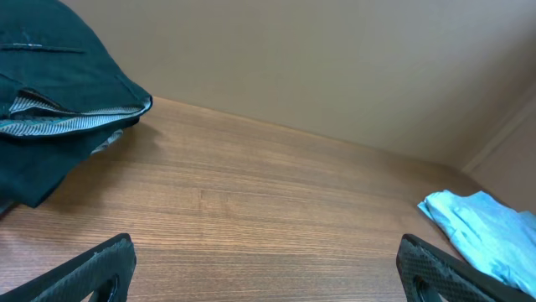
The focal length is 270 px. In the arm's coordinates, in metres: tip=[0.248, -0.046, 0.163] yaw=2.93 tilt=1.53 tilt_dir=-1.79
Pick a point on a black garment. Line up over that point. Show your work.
Black garment: pixel (59, 66)
Spot straight below the gripper: below the picture
Error right in the picture ≈ -0.223 m
Error up in the picture ≈ 0.238 m
Picture right, in the arm's axes = (cos(yaw), sin(yaw)) = (cos(2.93), sin(2.93)) = (-0.978, 0.210)
Picture up, in the arm's axes = (-sin(yaw), cos(yaw)) = (-0.210, -0.978)
Move = error right × picture right + error up × picture up = -0.223 × (-0.978, 0.210) + 0.238 × (-0.210, -0.978) = (0.168, -0.280) m
Target = tip + move = (0.248, -0.046) + (0.168, -0.280) = (0.416, -0.326) m
Length of the move = √(0.168² + (-0.280)²) = 0.327 m
Lined up before moving (within 0.02 m)? 0.327 ≥ 0.02, so no
